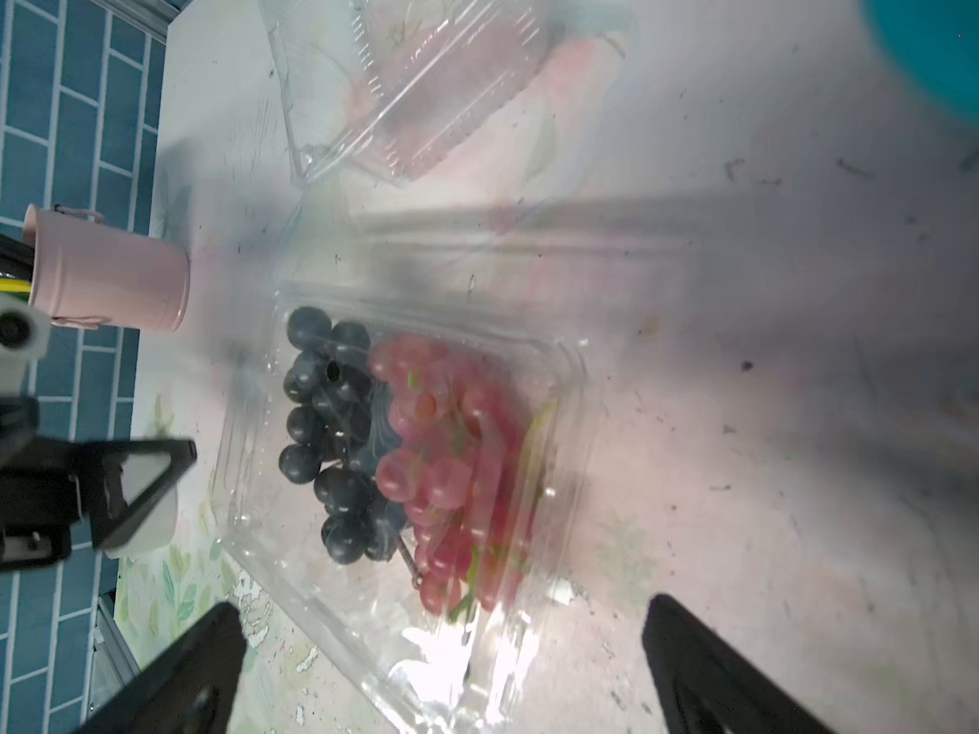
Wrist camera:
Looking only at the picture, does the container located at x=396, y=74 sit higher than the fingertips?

Yes

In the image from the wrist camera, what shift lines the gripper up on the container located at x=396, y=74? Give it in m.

0.022 meters to the left; 0.129 meters up

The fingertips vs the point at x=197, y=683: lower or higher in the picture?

Higher

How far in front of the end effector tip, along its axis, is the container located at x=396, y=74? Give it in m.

About 0.234 meters

